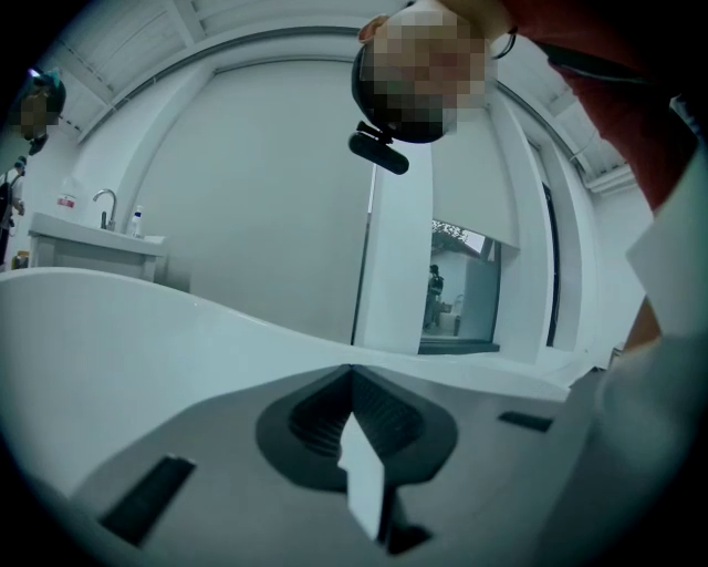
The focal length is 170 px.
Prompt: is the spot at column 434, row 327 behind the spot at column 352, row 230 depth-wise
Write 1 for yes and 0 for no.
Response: 1

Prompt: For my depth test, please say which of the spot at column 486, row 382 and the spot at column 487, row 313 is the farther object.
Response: The spot at column 487, row 313

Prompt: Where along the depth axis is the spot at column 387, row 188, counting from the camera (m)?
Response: 0.580 metres

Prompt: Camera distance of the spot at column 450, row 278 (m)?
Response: 1.030 metres

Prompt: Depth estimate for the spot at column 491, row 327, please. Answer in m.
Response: 1.014 metres

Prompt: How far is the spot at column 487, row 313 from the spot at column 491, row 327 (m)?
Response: 0.106 metres

